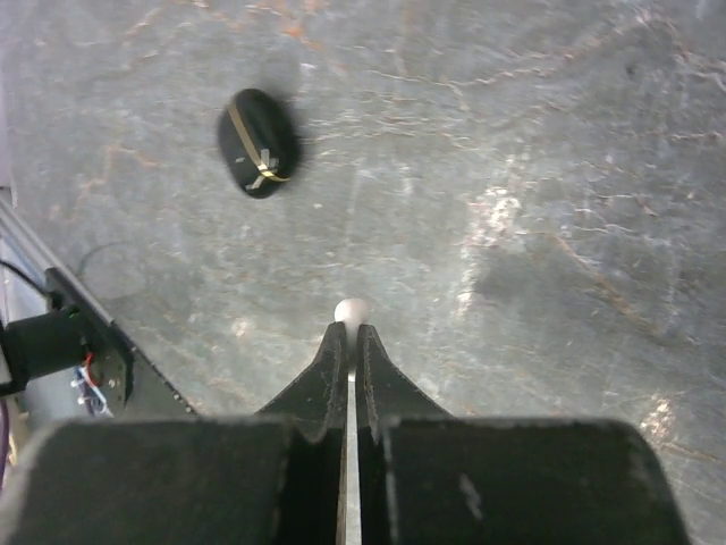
**Question:** How far from the camera would you say point x=228, y=219 is?
**Answer:** Around 286 mm.

**Question:** How far from the camera would you say point x=347, y=92 is?
**Answer:** Around 208 mm.

**Question:** How far from the camera would you say point x=346, y=178 is?
**Answer:** Around 218 mm.

**Question:** How far from the camera would you say point x=44, y=512 is?
**Answer:** Around 30 mm.

**Question:** How far from the camera would you say point x=27, y=261 is?
**Answer:** Around 586 mm.

**Question:** How far from the camera would you say point x=613, y=153 is?
**Answer:** Around 146 mm.

**Question:** Tell me the distance from the camera to point x=491, y=232.
**Answer:** Close to 177 mm.

